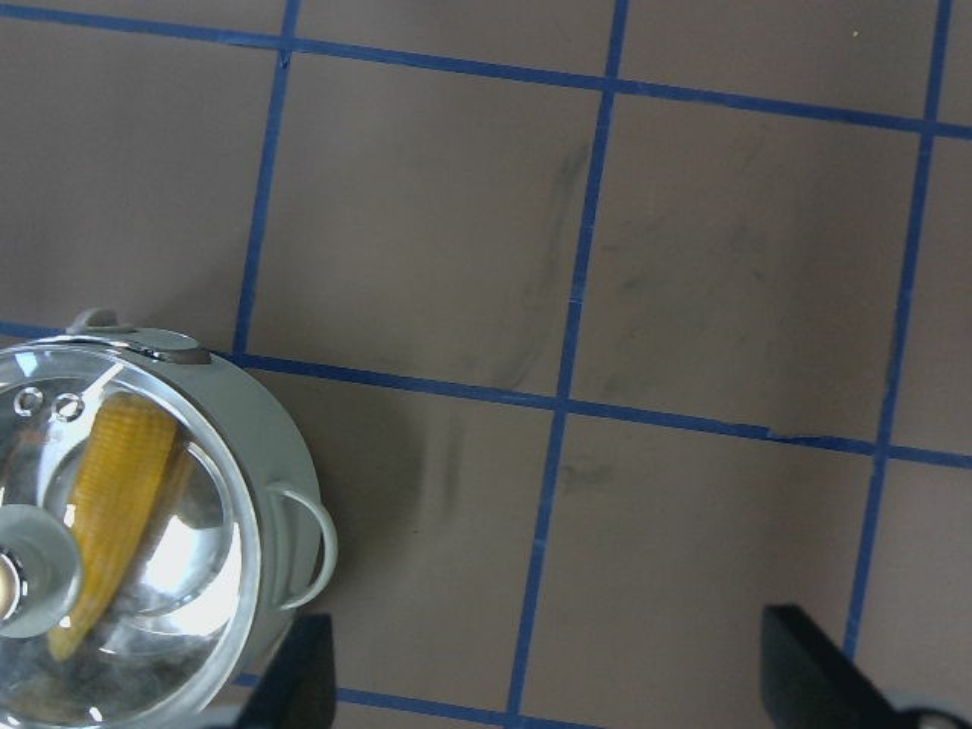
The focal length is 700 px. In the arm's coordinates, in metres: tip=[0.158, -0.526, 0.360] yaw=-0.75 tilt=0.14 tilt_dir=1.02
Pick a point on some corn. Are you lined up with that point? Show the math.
Corn: pixel (119, 479)
Where the gripper would land: (522, 463)
Error right in the picture ≈ -0.250 m
Error up in the picture ≈ 0.005 m, ignoring height (the point only appears below the landing spot because of the viewpoint)
Picture right, in the arm's axes = (cos(yaw), sin(yaw)) = (cos(-0.75), sin(-0.75)) = (0.732, -0.682)
Picture up, in the arm's axes = (-sin(yaw), cos(yaw)) = (0.682, 0.732)
Move = error right × picture right + error up × picture up = -0.250 × (0.732, -0.682) + 0.005 × (0.682, 0.732) = (-0.180, 0.174) m
New position = tip + move = (0.158, -0.526) + (-0.180, 0.174) = (-0.022, -0.352) m
Distance to move = √((-0.180)² + 0.174²) = 0.250 m
Lined up (within 0.02 m)? 0.250 ≥ 0.02, so no
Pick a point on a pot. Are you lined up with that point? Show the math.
Pot: pixel (167, 530)
Where the gripper would land: (522, 463)
Error right in the picture ≈ -0.246 m
Error up in the picture ≈ -0.038 m
Picture right, in the arm's axes = (cos(yaw), sin(yaw)) = (cos(-0.75), sin(-0.75)) = (0.732, -0.682)
Picture up, in the arm's axes = (-sin(yaw), cos(yaw)) = (0.682, 0.732)
Move = error right × picture right + error up × picture up = -0.246 × (0.732, -0.682) + (-0.038) × (0.682, 0.732) = (-0.206, 0.140) m
New position = tip + move = (0.158, -0.526) + (-0.206, 0.140) = (-0.048, -0.386) m
Distance to move = √((-0.206)² + 0.140²) = 0.249 m
Lined up (within 0.02 m)? 0.249 ≥ 0.02, so no
